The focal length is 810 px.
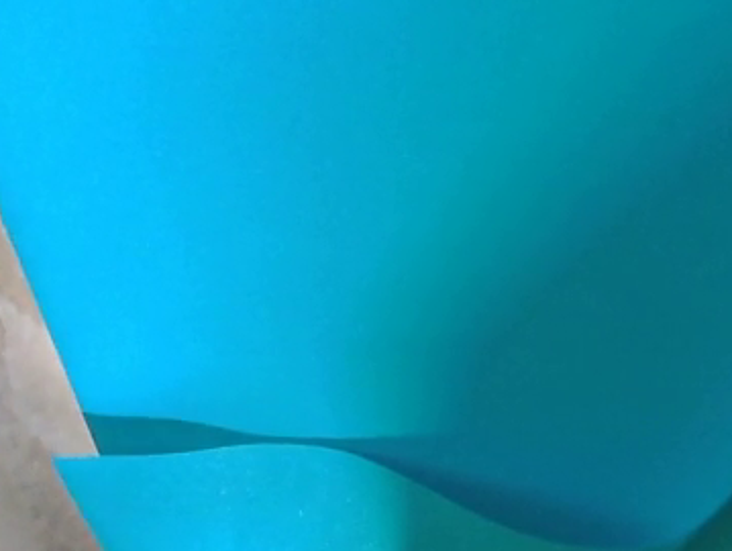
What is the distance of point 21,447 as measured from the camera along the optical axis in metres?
0.156

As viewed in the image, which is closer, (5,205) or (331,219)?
(331,219)

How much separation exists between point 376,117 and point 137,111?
0.036m

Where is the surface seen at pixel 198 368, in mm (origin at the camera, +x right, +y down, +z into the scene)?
(-22, 12, 106)

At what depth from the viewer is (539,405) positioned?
70 mm

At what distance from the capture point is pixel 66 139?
0.353 feet

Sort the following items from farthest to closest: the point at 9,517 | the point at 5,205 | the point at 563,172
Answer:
the point at 9,517 → the point at 5,205 → the point at 563,172

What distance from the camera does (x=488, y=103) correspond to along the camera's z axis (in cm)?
6.5

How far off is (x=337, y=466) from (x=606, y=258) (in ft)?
0.143

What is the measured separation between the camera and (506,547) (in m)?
0.077

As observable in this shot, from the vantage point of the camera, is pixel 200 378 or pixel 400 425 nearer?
pixel 400 425

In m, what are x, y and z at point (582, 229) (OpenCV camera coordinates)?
(0.017, -0.004, 0.063)

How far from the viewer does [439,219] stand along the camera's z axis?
72 millimetres

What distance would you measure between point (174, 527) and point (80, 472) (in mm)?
26

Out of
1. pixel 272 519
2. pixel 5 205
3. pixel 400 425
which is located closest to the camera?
pixel 400 425

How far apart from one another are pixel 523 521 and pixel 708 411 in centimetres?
2.4

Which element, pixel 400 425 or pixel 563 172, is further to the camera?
pixel 400 425

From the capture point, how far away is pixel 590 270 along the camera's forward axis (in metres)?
0.063

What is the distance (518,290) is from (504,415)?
0.041 feet

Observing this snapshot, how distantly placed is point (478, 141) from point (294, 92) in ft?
0.069

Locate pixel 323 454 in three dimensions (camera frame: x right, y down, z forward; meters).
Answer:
(-0.005, 0.021, 0.093)

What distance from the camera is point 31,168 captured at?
0.116m

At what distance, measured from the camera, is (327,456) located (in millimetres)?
93
